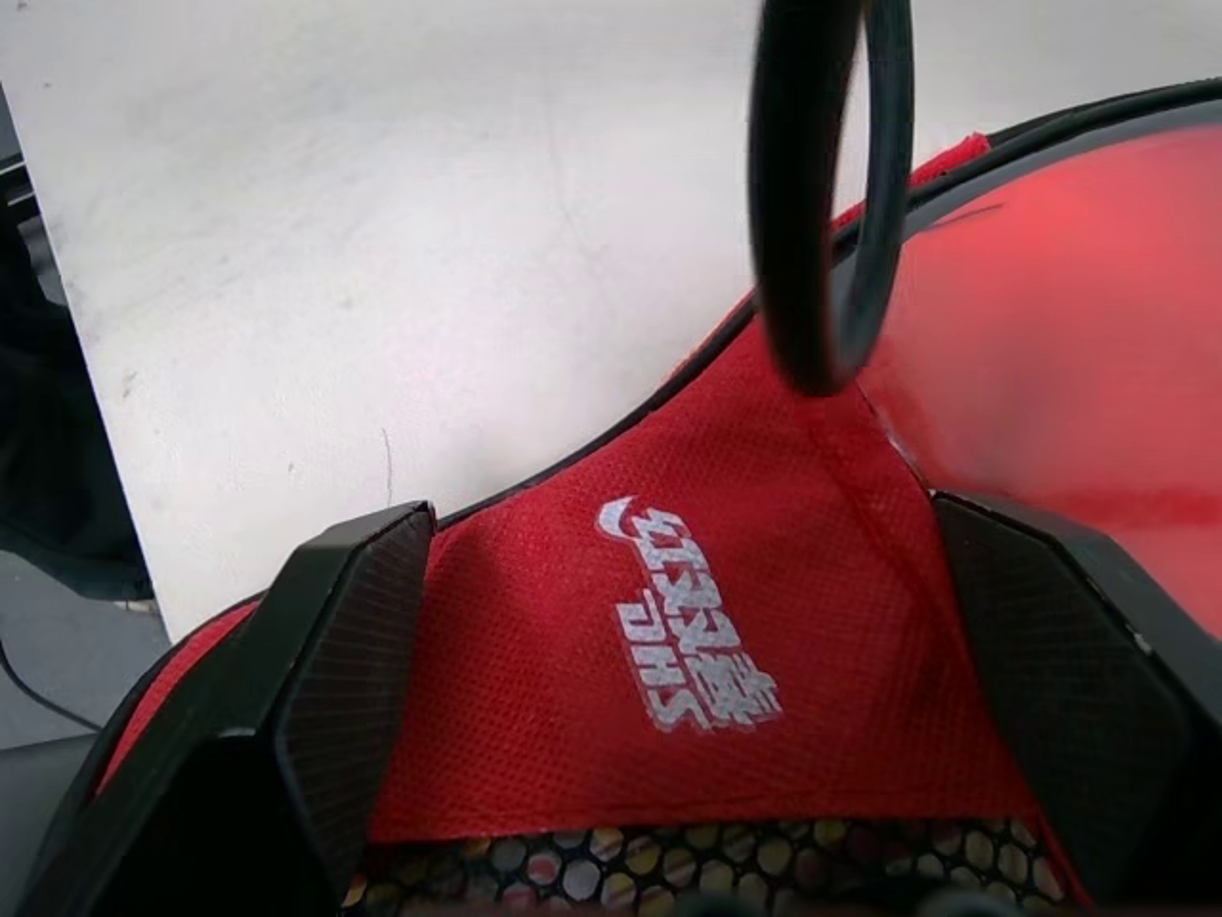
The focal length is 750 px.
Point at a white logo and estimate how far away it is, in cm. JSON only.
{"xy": [694, 669], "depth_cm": 9.0}
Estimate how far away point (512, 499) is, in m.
0.111
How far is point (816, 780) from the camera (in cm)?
8.4
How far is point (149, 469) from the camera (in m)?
0.142
